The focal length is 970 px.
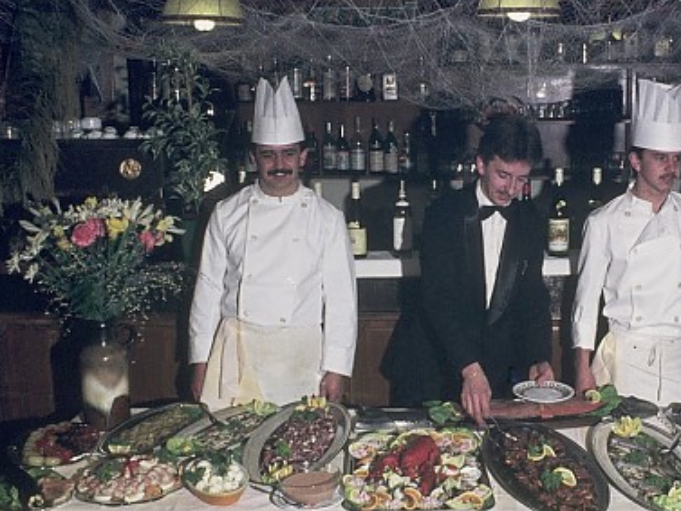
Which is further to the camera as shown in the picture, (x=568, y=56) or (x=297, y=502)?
(x=568, y=56)

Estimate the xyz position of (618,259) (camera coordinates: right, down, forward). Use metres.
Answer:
(0.94, 0.01, 3.19)

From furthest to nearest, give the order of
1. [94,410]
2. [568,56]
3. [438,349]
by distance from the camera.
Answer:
[568,56] > [438,349] > [94,410]

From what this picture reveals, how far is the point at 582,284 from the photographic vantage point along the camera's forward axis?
10.7 ft

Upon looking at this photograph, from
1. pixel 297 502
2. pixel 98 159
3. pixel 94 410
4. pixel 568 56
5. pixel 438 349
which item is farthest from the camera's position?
pixel 568 56

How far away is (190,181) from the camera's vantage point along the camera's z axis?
14.8 ft

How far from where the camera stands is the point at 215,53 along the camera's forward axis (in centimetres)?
497

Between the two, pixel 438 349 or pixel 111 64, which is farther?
pixel 111 64

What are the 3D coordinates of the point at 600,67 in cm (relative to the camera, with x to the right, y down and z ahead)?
(168, -121, 611)

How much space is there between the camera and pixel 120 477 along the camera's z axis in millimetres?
2433

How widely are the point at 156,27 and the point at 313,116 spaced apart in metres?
2.18

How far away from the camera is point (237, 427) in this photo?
273 centimetres

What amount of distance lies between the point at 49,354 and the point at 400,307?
1611 mm

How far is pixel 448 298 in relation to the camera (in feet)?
10.6

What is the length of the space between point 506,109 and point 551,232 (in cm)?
228

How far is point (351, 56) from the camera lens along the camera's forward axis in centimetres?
494

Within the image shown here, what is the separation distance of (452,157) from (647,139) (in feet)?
11.7

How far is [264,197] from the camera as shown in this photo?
11.0 feet

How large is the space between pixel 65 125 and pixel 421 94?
7.68 feet

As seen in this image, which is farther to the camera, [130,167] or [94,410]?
[130,167]

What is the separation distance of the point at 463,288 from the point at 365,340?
114cm

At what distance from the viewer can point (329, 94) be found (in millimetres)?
6538

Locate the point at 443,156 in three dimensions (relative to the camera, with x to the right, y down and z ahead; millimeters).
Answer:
(719, -695, 6704)
